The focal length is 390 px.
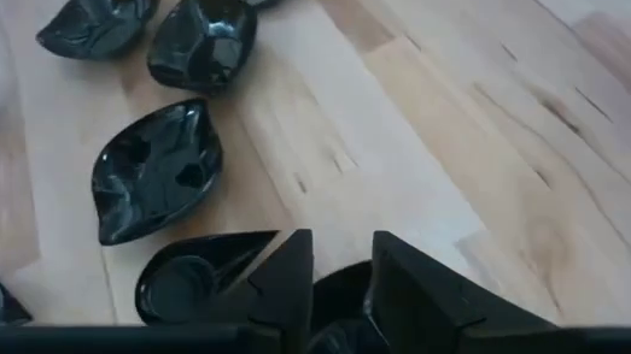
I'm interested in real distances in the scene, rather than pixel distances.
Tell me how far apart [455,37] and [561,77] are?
0.07 metres

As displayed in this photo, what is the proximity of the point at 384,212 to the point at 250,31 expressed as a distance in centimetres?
16.7

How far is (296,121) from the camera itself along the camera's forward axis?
271 mm

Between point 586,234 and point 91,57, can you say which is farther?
point 91,57

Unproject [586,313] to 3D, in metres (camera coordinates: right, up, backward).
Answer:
(0.137, -0.069, -0.198)

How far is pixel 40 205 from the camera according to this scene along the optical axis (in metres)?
0.28

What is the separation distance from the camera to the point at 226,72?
0.28 metres

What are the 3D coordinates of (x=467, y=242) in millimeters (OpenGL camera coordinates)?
(85, -37, -221)

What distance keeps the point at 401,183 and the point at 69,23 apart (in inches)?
11.69

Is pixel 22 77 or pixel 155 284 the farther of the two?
pixel 22 77

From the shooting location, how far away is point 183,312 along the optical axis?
0.725ft

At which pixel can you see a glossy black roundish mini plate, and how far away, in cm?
(340, 320), 20.3 cm

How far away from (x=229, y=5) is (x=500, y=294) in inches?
10.57

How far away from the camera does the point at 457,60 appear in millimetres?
272

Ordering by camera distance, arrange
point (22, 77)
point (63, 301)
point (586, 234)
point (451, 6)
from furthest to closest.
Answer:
1. point (22, 77)
2. point (451, 6)
3. point (63, 301)
4. point (586, 234)

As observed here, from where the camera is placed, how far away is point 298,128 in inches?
10.56

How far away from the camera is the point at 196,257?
8.92 inches

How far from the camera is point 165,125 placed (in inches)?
10.08
